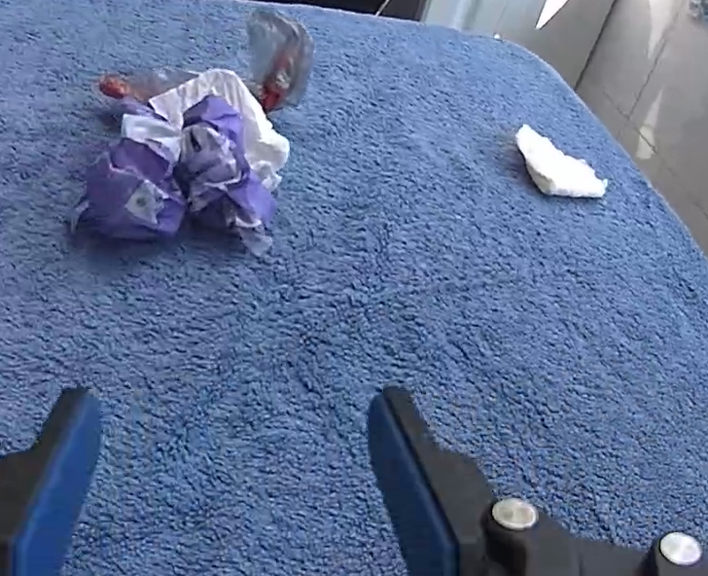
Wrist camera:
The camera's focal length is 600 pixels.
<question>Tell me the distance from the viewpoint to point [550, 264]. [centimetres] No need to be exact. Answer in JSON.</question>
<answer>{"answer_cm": 35}</answer>
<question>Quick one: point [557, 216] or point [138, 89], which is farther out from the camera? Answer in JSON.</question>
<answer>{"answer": "point [557, 216]"}</answer>
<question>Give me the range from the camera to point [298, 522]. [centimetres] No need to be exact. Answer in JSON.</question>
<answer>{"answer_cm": 20}</answer>
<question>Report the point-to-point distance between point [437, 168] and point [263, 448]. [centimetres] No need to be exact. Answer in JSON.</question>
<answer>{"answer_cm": 23}</answer>
